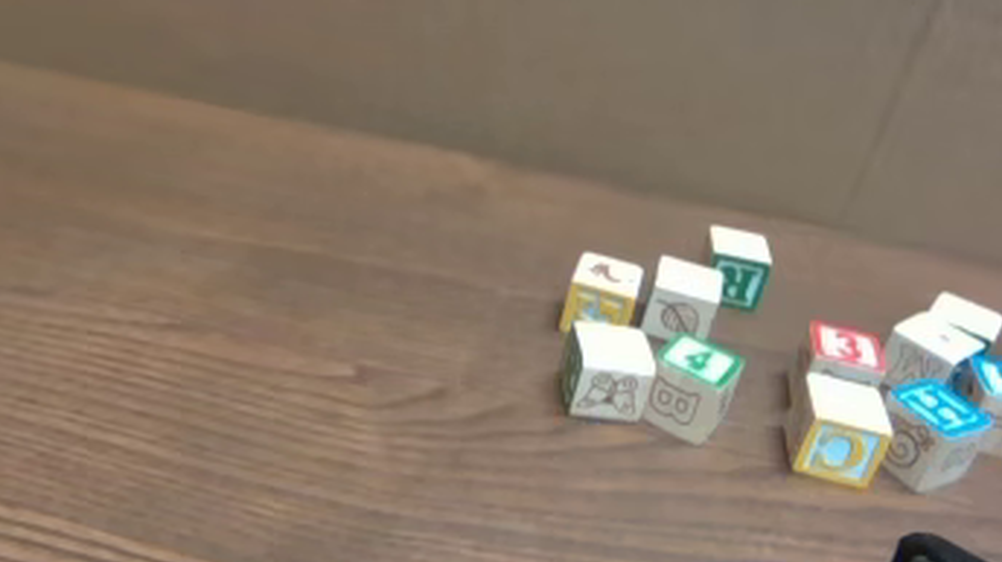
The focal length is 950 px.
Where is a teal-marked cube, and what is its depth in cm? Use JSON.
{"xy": [738, 248], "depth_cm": 48.5}
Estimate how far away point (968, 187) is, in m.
0.576
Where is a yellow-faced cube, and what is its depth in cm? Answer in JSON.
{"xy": [837, 429], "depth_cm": 37.2}
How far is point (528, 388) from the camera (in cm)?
41.2
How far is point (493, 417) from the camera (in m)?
0.391
